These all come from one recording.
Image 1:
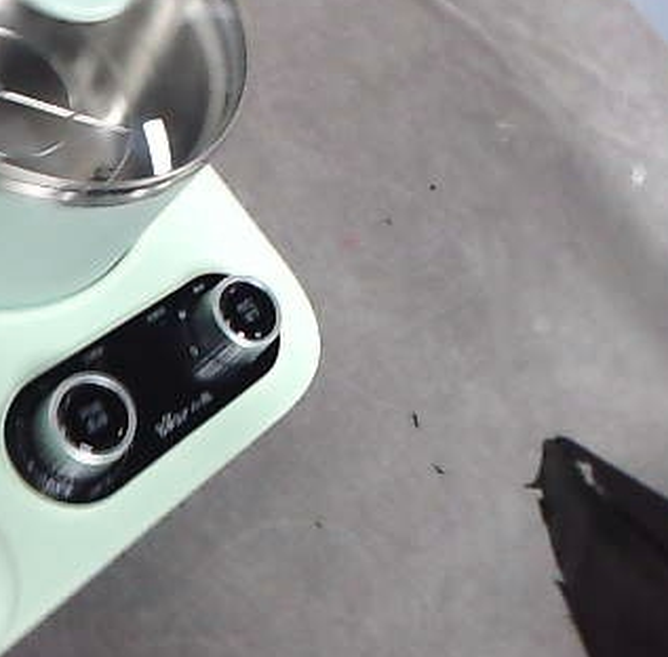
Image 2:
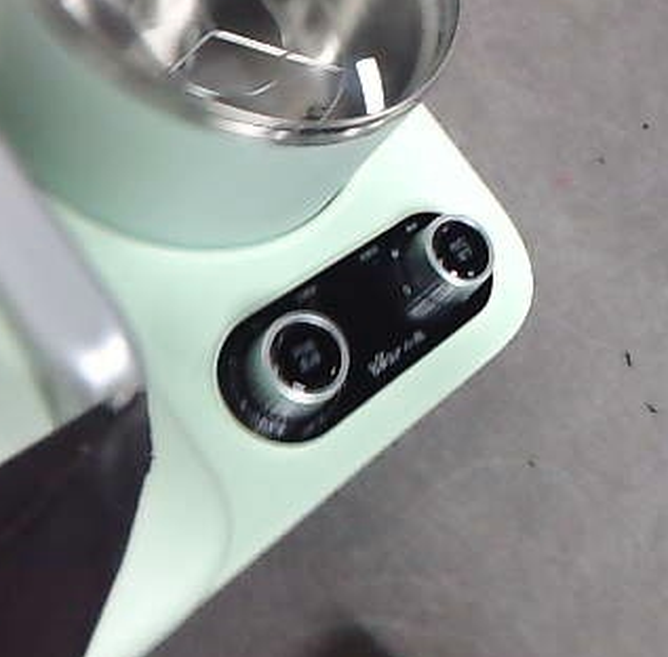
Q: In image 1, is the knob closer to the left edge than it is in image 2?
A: yes
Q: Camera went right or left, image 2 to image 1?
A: right
